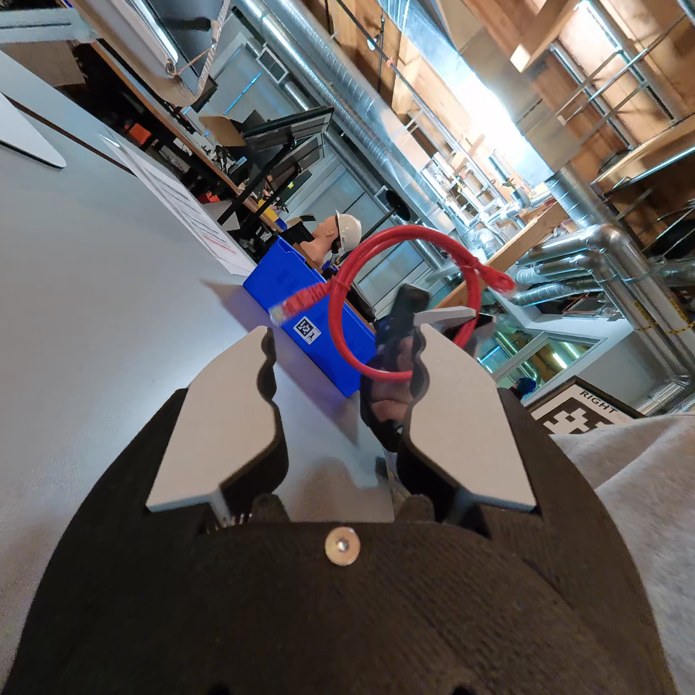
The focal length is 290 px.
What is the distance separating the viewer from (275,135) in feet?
3.377

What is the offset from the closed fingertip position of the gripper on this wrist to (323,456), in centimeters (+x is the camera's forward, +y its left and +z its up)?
(14.2, 2.2, -11.7)

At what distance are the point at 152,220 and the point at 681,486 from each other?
633mm

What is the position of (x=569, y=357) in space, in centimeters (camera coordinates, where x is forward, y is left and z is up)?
(348.8, -265.6, -11.5)

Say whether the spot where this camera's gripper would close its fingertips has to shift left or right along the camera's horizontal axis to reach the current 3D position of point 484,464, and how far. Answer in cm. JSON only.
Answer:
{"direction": "right", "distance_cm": 3.3}

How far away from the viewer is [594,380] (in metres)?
2.736

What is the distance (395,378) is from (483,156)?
4780 millimetres

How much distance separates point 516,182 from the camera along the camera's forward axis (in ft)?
8.720

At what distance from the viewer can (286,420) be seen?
28.2cm

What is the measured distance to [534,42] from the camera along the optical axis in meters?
2.140

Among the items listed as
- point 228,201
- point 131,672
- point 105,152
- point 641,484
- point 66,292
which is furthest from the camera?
point 228,201

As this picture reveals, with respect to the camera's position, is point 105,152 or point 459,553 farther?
point 105,152

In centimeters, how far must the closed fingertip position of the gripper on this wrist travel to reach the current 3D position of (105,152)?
52.2

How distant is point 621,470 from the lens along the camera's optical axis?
1.014 feet

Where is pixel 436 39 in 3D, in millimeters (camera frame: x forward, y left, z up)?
(2208, -676, 2328)

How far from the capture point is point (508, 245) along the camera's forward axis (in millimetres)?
2856

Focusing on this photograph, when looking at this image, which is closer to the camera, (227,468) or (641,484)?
(227,468)

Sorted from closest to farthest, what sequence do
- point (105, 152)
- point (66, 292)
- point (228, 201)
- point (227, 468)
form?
point (227, 468) → point (66, 292) → point (105, 152) → point (228, 201)

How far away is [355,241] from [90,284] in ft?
5.867

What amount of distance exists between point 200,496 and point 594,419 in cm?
105.3

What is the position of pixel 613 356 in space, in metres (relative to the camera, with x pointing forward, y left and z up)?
(2.705, -2.470, -0.079)

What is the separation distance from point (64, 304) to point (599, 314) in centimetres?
409.9

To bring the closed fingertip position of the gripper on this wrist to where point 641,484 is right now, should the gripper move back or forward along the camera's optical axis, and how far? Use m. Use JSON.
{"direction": "forward", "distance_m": 0.137}

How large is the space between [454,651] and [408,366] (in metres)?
0.256

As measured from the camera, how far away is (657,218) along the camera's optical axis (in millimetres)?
2635

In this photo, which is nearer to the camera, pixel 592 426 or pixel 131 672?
pixel 131 672

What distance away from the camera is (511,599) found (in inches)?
1.73
